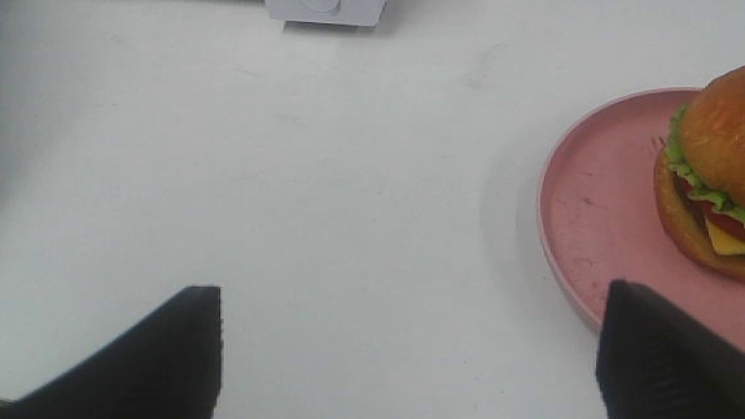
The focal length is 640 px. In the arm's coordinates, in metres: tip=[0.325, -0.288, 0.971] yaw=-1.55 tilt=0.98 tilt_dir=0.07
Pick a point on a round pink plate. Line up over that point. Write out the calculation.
Round pink plate: pixel (605, 201)
Spot straight below the gripper: below the picture
Error right in the picture ≈ 0.115 m
Error up in the picture ≈ 0.174 m
Picture right, in the arm's axes = (cos(yaw), sin(yaw)) = (cos(-1.55), sin(-1.55)) = (0.021, -1.000)
Picture up, in the arm's axes = (-sin(yaw), cos(yaw)) = (1.000, 0.021)
Move = error right × picture right + error up × picture up = 0.115 × (0.021, -1.000) + 0.174 × (1.000, 0.021) = (0.176, -0.111) m
Goal = tip + move = (0.325, -0.288) + (0.176, -0.111) = (0.501, -0.399) m
Distance to move = √(0.176² + (-0.111)²) = 0.208 m
Lined up before moving (within 0.02 m)? 0.208 ≥ 0.02, so no
